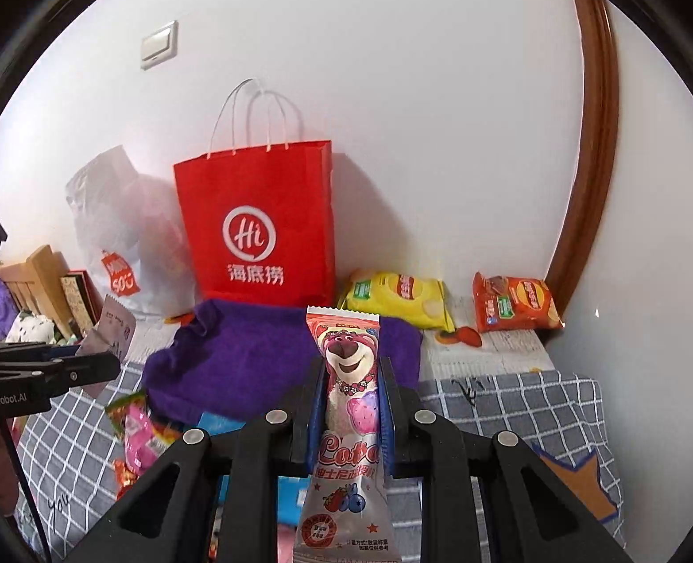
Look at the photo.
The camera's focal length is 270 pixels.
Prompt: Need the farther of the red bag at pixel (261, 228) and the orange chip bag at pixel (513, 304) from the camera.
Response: The orange chip bag

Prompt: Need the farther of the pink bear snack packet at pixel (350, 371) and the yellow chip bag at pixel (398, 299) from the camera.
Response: The yellow chip bag

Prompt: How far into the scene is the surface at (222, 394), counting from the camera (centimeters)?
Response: 30 centimeters

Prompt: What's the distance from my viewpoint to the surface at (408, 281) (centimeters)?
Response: 46 centimeters

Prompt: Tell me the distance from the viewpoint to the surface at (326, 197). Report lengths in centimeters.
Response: 34 centimeters

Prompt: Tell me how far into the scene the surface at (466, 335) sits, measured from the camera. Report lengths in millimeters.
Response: 417 millimeters

